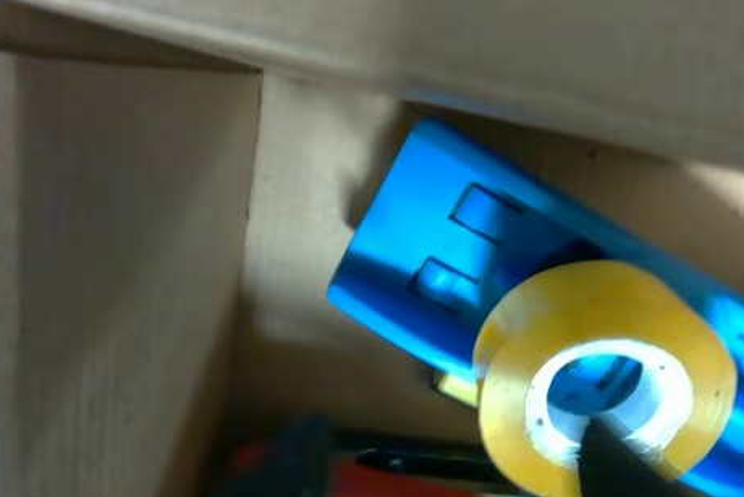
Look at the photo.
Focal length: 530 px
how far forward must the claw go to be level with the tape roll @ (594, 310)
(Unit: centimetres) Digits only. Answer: 2.0
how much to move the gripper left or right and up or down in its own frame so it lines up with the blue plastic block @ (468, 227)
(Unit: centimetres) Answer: right: 0.6; up: 2.1
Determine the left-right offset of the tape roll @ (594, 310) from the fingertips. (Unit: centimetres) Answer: right: 3.0
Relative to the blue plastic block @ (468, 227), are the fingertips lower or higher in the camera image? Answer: lower
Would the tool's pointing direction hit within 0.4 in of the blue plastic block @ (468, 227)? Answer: no
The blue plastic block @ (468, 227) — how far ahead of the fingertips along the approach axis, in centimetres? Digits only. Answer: 4.9
